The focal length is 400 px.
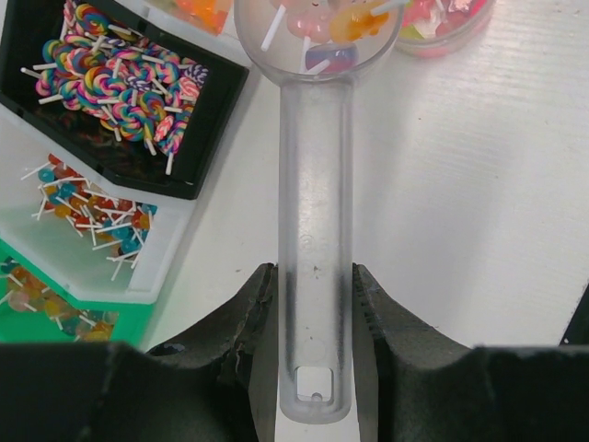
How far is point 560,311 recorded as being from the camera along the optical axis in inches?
11.13

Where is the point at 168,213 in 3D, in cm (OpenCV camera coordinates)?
(-10.9, -0.7, 35.7)

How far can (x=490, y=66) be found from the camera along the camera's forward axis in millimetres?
265

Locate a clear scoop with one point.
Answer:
[316, 184]

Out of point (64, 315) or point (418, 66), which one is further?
point (64, 315)

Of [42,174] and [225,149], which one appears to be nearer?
[225,149]

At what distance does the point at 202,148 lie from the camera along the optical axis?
1.103 feet

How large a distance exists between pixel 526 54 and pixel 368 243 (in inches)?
6.98

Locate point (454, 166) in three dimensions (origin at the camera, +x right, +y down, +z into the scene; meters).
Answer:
(0.119, -0.041, 0.290)

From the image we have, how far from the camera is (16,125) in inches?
13.77

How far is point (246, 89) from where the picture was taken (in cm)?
34.4

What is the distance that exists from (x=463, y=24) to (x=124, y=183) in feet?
0.91

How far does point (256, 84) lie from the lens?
0.34 meters

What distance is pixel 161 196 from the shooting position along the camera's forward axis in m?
0.34

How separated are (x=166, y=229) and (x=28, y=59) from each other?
177 mm

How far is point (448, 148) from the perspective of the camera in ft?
0.95

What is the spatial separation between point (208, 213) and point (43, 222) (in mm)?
175
